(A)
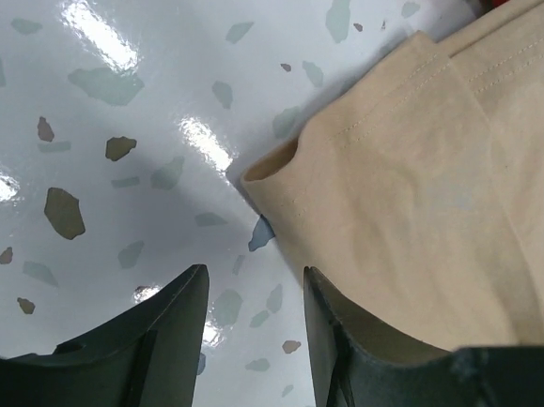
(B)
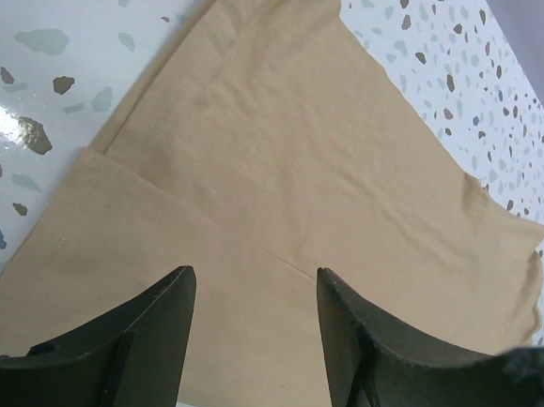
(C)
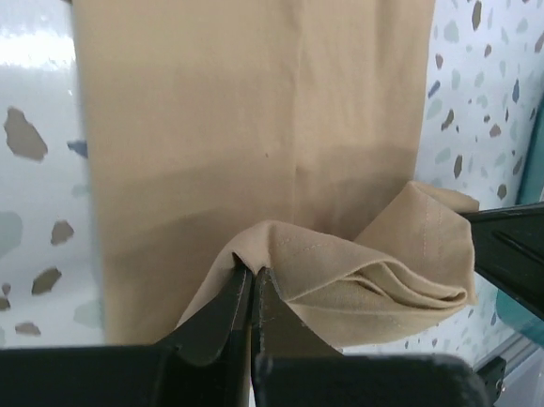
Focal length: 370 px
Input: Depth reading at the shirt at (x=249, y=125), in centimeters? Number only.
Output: 19.7
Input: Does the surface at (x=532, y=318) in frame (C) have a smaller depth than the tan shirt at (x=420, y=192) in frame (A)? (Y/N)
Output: N
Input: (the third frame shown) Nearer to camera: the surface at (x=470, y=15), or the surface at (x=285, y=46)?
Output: surface at (x=285, y=46)
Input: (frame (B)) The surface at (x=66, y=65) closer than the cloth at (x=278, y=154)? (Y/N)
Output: Y
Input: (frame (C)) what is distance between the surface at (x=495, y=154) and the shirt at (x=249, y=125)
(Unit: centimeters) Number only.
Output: 27.6
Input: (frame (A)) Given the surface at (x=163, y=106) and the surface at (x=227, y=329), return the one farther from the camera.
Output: surface at (x=227, y=329)
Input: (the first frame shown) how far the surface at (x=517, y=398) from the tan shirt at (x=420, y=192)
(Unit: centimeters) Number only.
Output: 18.2
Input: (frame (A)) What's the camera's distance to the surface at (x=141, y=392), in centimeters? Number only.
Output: 7.1
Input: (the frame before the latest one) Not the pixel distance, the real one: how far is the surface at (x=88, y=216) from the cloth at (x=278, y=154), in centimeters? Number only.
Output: 14.4
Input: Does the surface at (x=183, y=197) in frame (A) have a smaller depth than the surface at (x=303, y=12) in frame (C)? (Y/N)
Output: Y
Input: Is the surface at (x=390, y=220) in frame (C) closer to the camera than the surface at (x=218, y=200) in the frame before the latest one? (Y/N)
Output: Y
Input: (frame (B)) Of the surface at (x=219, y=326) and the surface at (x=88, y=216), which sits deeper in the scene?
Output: surface at (x=219, y=326)
